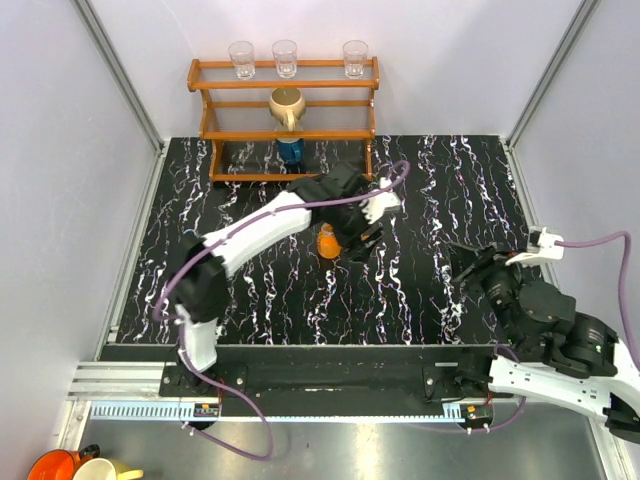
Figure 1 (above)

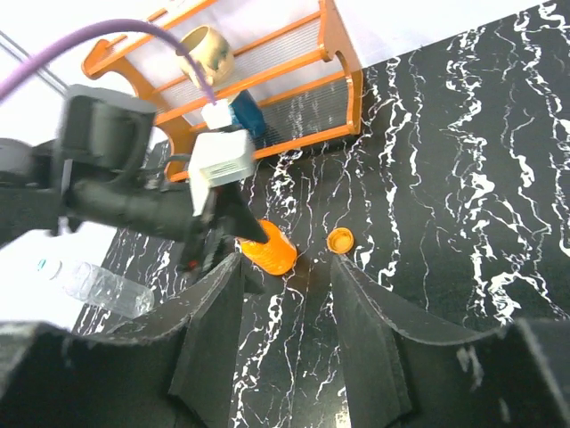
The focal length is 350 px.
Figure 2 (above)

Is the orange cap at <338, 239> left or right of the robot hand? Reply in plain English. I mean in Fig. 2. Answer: The orange cap at <338, 239> lies to the gripper's right.
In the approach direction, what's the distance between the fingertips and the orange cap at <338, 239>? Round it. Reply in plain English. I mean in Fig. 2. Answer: The axial distance from the jaws to the orange cap at <338, 239> is 25 cm.
